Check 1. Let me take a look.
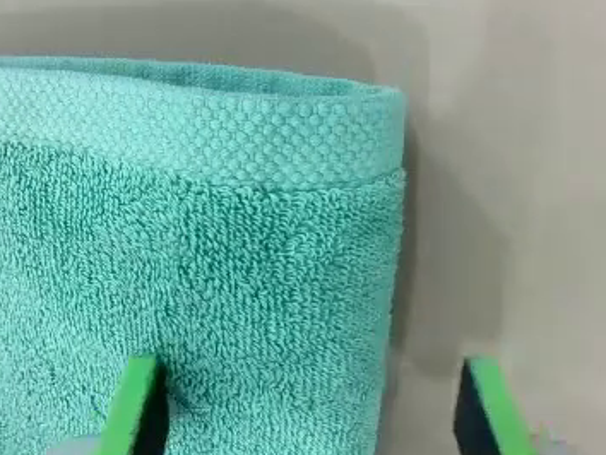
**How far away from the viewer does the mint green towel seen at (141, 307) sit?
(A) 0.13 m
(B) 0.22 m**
(A)

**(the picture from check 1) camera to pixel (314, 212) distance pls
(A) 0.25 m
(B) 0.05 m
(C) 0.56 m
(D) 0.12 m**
(D)

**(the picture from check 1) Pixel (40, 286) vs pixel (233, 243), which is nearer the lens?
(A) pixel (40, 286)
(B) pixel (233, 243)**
(B)

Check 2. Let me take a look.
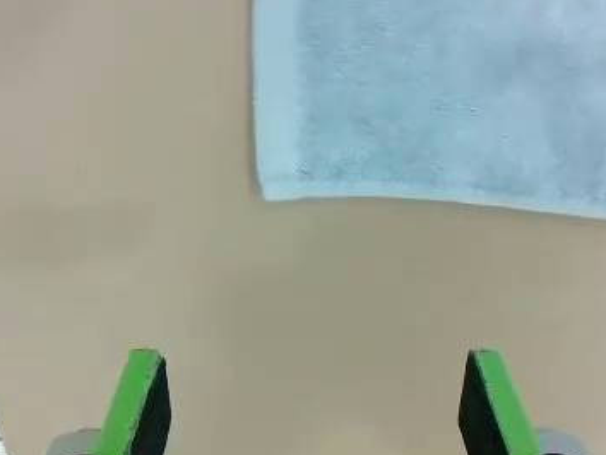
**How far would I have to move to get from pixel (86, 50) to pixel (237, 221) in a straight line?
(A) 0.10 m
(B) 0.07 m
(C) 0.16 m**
(A)

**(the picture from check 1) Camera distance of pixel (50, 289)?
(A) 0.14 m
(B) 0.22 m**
(A)

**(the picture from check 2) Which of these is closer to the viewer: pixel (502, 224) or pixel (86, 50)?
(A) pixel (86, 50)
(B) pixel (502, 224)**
(A)

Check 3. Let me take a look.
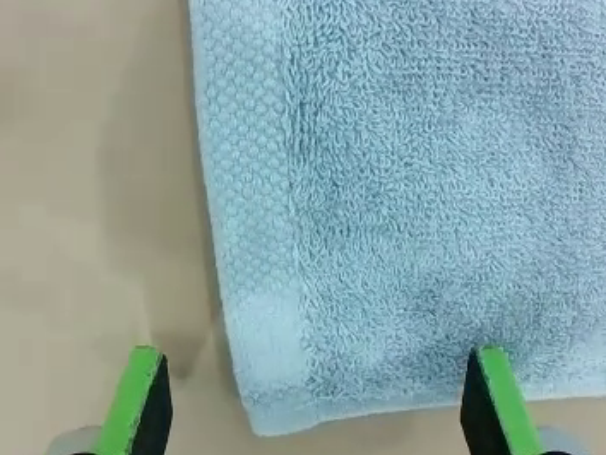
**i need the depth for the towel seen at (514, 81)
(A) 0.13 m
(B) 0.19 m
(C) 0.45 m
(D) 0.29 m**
(A)

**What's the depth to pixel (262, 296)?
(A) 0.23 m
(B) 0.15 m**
(B)

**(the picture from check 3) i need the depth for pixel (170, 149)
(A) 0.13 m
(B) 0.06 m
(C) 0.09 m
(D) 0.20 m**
(A)

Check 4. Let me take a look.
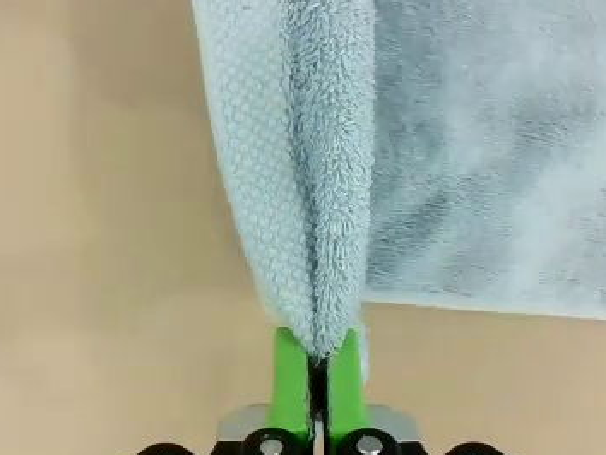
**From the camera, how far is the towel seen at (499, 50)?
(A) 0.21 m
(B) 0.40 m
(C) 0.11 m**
(A)

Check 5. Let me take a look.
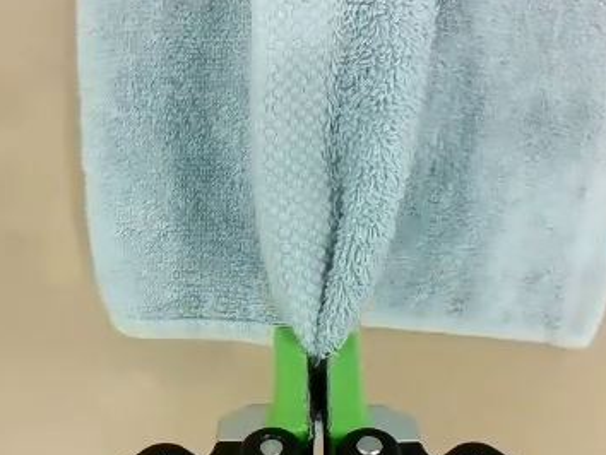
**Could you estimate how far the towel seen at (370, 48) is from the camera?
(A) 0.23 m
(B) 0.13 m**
(B)

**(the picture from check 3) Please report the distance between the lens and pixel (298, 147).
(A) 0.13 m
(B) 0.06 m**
(A)

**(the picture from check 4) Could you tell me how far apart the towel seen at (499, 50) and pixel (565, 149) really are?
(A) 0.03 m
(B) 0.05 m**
(B)

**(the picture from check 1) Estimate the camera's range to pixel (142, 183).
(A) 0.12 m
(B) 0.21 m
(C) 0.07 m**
(A)

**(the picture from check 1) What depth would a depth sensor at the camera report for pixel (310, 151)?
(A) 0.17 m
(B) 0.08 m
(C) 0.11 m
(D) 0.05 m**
(C)

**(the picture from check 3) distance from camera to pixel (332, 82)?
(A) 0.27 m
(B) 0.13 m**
(B)

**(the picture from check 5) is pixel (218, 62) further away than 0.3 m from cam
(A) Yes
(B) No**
(B)

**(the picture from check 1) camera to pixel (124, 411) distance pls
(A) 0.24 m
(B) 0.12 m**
(B)

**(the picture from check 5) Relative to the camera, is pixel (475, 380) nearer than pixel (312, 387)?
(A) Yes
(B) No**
(B)

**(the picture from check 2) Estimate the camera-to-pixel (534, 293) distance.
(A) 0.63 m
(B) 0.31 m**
(B)

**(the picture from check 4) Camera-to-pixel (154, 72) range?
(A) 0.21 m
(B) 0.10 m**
(A)

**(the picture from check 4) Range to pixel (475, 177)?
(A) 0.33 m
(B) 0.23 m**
(B)

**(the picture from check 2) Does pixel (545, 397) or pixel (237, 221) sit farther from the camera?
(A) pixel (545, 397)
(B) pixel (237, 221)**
(A)

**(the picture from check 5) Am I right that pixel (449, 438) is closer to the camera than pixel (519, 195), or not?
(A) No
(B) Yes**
(A)

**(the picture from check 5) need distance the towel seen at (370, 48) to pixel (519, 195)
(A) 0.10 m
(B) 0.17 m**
(A)

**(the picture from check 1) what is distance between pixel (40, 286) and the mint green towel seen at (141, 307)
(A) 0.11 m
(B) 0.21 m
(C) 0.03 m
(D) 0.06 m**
(C)

